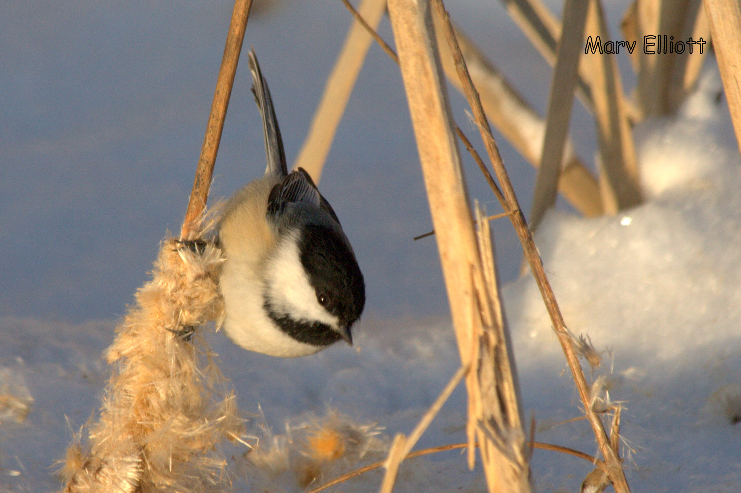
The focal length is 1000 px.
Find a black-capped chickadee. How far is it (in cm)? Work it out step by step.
Location: (284, 257)
Opposite edges: (251, 50), (300, 354)
Size in the image = √((300 - 251)² + (354 - 50)²) = 308 px
Physical size ≈ 11.3 cm
Depth = focal length × physical size / size in the image = 1000 × 11.3 / 308 = 36.7 cm
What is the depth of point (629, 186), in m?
0.496
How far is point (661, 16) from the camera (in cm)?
48.6
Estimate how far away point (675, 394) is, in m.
0.417
